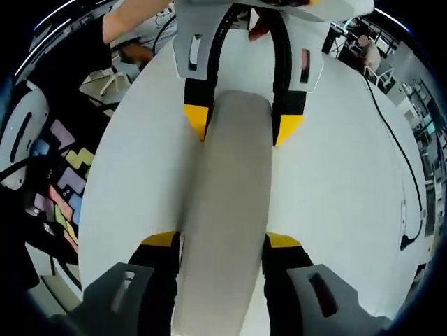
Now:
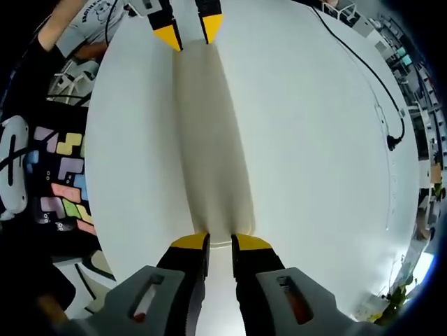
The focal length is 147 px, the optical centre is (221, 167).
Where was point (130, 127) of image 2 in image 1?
[142, 187]
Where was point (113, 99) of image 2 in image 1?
[133, 137]
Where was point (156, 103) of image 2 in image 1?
[180, 172]
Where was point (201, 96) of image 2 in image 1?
[238, 202]
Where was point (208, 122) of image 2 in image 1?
[236, 241]
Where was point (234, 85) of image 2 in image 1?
[279, 183]
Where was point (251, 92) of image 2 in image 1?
[294, 196]
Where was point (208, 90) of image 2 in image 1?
[249, 195]
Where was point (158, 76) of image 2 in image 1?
[192, 133]
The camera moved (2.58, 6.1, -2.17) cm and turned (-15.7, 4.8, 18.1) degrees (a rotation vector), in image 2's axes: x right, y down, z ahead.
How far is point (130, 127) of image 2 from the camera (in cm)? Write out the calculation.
Same point in image 1: (142, 187)
Lens distortion: too large to triangulate
Depth by eye ≈ 15.5 cm
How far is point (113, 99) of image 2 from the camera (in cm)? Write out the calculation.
Same point in image 1: (133, 137)
Lens distortion: too large to triangulate
Depth by eye ≈ 15.7 cm
